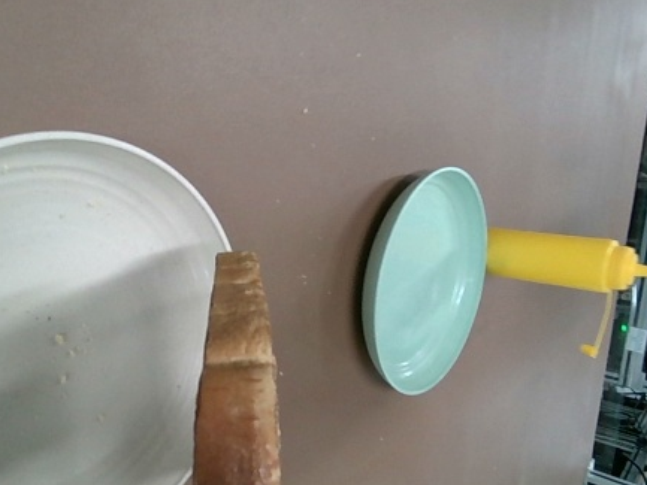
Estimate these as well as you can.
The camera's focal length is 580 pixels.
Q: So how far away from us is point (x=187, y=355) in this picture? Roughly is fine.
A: 12in
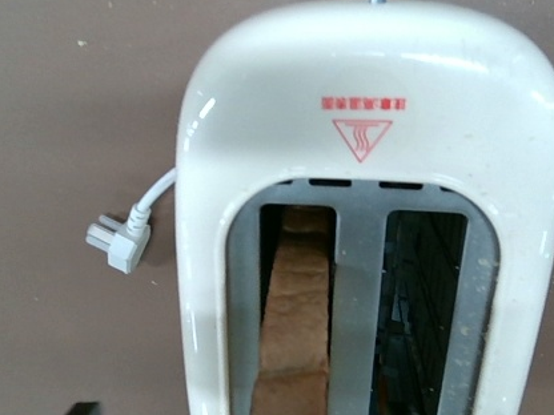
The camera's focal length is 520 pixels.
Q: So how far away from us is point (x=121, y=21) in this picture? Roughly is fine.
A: 12in
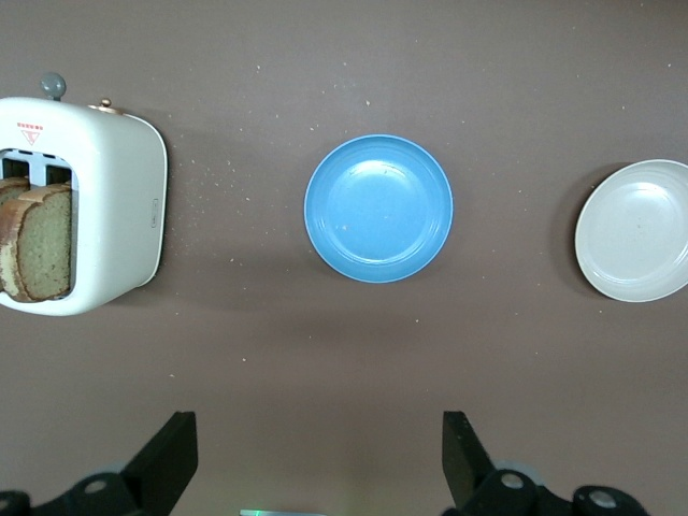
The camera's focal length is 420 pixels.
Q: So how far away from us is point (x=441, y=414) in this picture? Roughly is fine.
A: 26in
